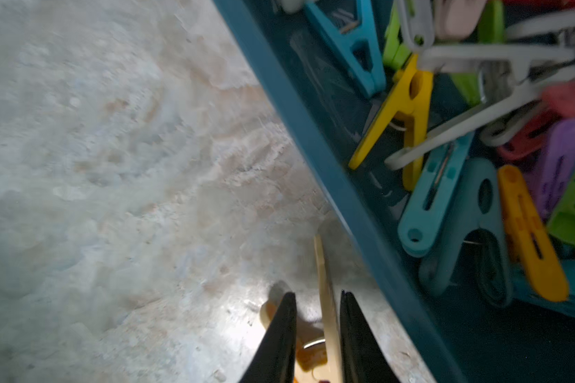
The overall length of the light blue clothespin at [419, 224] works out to 0.05 m.
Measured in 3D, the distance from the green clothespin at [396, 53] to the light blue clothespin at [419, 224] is 0.07 m.
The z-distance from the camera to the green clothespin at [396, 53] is 0.10 m.
